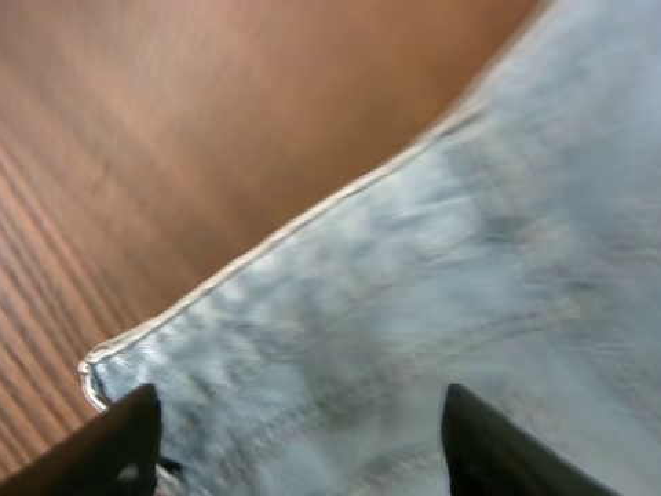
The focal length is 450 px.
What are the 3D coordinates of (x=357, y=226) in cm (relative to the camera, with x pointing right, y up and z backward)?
(1.0, 0.8, -16.9)

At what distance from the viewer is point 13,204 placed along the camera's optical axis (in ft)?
0.47

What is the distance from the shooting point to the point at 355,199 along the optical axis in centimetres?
16.8

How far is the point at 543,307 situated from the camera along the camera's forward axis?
18.9 cm

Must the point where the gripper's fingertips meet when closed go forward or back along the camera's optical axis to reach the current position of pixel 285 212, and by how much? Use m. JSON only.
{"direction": "forward", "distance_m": 0.068}

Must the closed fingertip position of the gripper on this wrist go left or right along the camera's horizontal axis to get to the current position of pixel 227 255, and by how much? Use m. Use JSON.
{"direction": "left", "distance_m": 0.031}

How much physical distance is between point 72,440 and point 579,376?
0.644 feet

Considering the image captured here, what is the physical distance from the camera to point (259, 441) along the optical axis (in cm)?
16.7

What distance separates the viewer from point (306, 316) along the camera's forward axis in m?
0.17

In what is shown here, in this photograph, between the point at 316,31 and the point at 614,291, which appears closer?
the point at 316,31

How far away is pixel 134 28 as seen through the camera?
0.15 m

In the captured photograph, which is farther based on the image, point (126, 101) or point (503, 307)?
point (503, 307)

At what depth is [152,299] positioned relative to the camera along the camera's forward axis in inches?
6.09

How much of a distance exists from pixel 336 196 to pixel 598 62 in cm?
12.2

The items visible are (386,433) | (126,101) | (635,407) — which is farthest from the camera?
(635,407)

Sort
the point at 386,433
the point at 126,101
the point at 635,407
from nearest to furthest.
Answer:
1. the point at 126,101
2. the point at 386,433
3. the point at 635,407

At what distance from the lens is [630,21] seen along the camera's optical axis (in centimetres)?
18.8

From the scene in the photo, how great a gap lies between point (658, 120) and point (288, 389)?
7.45 inches

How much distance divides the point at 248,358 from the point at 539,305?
0.12 meters

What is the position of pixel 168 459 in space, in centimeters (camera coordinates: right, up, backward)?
(-5.9, -7.7, -15.9)

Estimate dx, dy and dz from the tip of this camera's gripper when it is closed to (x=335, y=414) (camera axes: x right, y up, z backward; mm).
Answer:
(8, -30, -78)

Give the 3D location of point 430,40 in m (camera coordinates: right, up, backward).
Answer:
(0.037, 0.078, -0.170)

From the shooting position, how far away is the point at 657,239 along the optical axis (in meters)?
0.20

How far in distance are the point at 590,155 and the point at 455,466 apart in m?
0.15

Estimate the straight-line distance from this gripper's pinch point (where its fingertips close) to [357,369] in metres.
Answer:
0.08

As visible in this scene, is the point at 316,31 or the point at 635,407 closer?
the point at 316,31

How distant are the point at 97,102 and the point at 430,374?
0.16 metres
